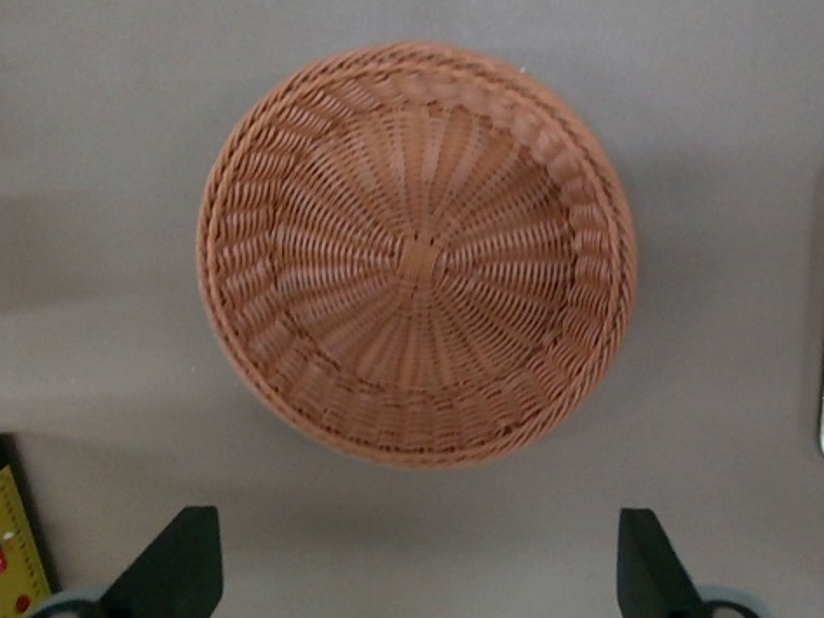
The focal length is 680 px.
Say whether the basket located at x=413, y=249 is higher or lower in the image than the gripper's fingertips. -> higher
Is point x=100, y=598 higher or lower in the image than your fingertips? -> lower
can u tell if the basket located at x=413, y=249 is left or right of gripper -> left
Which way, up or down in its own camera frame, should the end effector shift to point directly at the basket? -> up
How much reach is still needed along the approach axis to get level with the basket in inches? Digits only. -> 13.1
